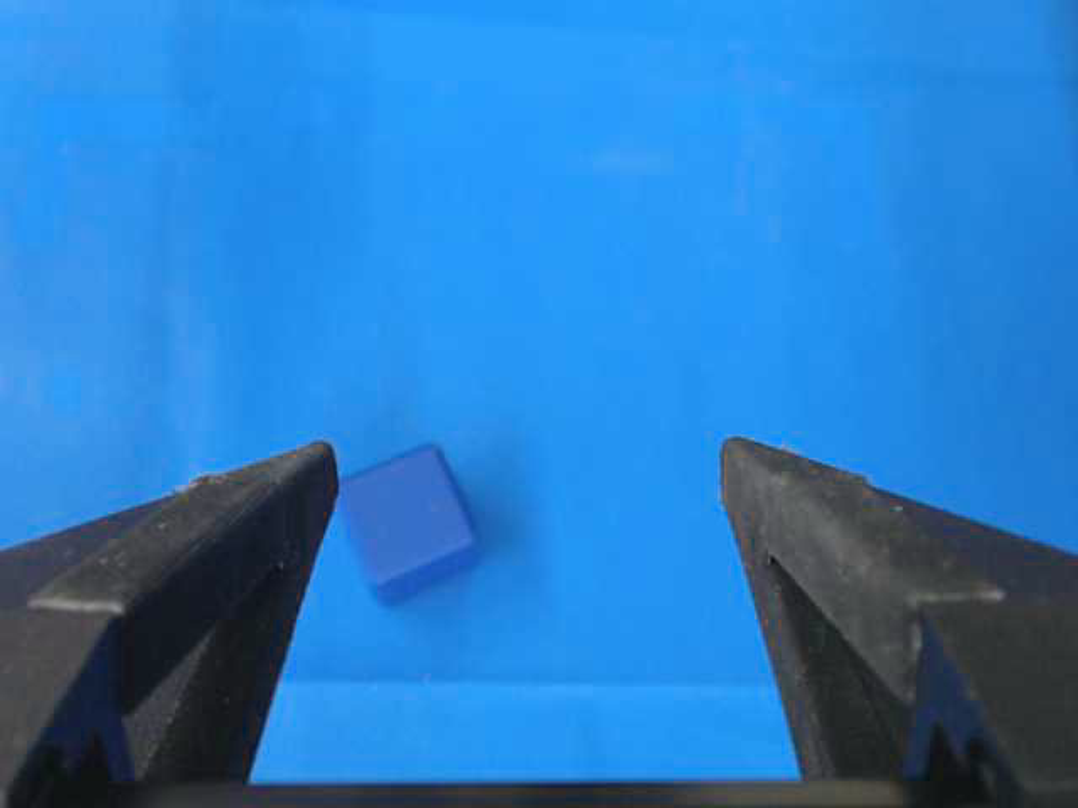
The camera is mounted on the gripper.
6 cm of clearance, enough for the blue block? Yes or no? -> yes
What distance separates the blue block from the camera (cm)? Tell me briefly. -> That's 37.0 cm.
